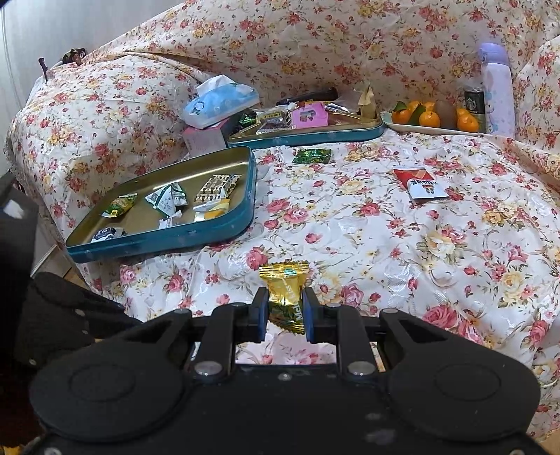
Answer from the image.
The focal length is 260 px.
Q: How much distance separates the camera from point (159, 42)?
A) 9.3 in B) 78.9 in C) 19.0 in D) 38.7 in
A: C) 19.0 in
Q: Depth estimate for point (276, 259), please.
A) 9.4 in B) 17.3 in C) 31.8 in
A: A) 9.4 in
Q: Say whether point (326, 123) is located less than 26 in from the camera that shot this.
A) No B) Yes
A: B) Yes
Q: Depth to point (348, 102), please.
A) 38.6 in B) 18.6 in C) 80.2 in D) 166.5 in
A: B) 18.6 in
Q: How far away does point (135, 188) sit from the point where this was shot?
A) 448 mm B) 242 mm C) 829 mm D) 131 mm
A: A) 448 mm
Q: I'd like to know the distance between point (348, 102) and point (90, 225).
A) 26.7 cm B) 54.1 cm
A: B) 54.1 cm
